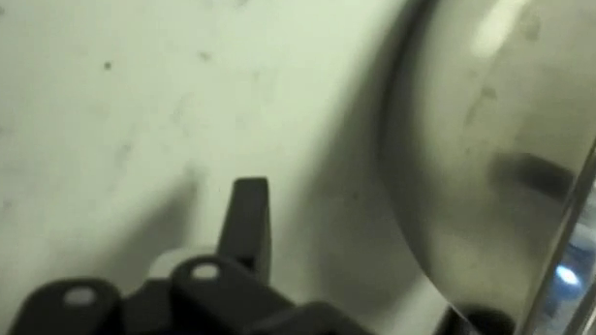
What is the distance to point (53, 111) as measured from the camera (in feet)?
0.41

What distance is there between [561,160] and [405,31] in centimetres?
7.5

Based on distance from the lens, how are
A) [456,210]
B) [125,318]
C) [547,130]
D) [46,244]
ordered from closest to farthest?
[125,318]
[46,244]
[547,130]
[456,210]

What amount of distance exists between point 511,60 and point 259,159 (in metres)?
0.07

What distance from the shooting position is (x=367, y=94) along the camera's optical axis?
21.6 centimetres

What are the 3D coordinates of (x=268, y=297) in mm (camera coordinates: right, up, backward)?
(-4, -20, -110)

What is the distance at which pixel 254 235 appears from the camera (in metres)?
0.13

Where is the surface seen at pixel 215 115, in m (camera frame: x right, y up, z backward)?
(-0.019, 0.012, -0.161)

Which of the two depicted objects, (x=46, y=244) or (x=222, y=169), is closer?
(x=46, y=244)

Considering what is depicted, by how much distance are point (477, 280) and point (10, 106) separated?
12.6 cm

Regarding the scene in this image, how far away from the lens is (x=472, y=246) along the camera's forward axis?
187 millimetres

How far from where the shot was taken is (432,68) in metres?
0.20

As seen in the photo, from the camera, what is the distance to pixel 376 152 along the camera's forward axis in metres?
0.24

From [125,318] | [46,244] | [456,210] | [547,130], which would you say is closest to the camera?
[125,318]

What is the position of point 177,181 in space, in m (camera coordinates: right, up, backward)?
(-0.027, -0.003, -0.161)

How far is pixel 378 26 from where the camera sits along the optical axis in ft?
0.67

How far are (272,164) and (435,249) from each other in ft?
0.18

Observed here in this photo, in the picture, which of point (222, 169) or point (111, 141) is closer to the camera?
point (111, 141)

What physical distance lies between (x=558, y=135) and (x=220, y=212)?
0.08m

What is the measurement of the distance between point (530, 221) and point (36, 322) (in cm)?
11.4

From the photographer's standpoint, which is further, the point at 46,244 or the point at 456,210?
the point at 456,210

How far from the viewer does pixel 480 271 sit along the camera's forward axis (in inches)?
7.38

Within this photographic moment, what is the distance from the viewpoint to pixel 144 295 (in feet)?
0.39
